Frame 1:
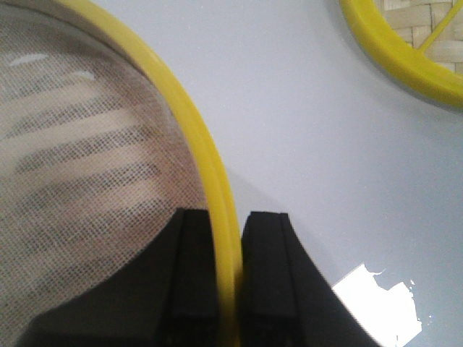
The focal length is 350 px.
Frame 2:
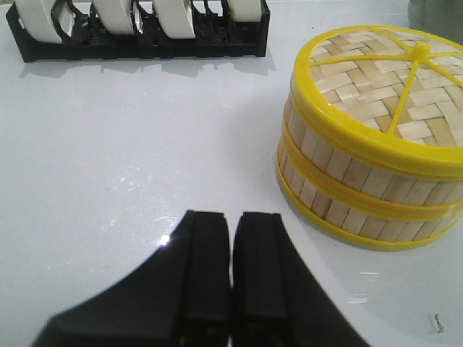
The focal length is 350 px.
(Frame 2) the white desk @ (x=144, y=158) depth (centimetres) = 44.8
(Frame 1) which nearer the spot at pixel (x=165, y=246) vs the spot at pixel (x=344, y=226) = spot at pixel (x=165, y=246)
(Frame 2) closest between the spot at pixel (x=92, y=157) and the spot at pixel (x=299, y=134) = spot at pixel (x=299, y=134)
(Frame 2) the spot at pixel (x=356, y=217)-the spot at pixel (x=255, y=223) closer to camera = spot at pixel (x=255, y=223)
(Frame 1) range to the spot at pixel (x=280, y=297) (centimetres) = 7.6
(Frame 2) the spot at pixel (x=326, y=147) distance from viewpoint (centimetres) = 32.0
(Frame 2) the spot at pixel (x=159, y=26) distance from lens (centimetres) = 60.2
